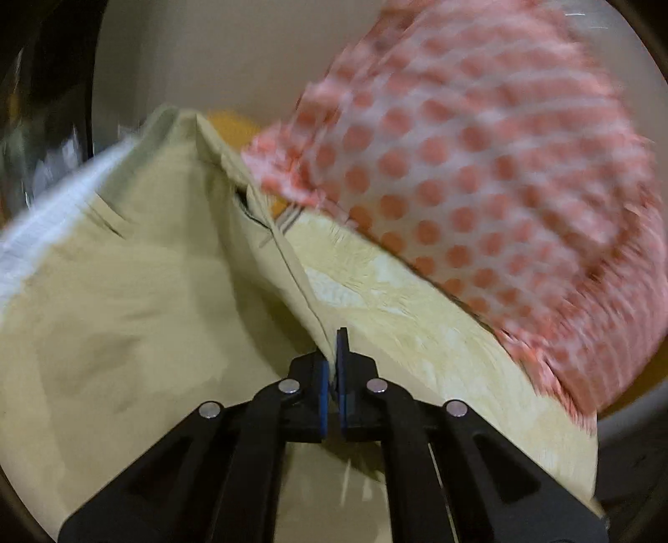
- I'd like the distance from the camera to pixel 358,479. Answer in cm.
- 10.3cm
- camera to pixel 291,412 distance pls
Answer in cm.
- 6.7cm
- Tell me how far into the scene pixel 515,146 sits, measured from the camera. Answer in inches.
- 7.4in
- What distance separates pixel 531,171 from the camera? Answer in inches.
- 7.6in
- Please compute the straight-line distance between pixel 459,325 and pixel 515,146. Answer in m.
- 0.206m
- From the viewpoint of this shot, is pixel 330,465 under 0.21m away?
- yes
